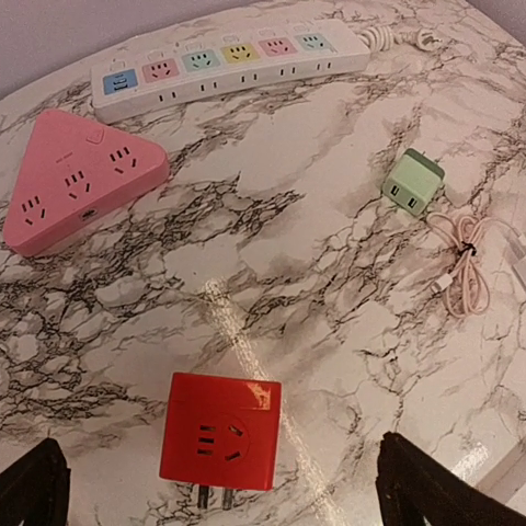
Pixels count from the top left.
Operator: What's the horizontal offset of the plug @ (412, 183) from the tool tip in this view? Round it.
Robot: Right 16cm
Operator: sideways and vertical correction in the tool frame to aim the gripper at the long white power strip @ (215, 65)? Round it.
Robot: Left 1cm, then up 14cm
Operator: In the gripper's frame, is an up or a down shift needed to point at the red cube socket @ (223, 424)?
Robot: Down
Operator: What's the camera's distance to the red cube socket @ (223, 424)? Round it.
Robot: About 18cm
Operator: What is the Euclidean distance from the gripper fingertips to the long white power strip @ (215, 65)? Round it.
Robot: About 35cm
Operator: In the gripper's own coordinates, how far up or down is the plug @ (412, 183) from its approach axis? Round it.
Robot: Up 4cm
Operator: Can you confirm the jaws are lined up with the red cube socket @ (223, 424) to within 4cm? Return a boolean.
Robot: False
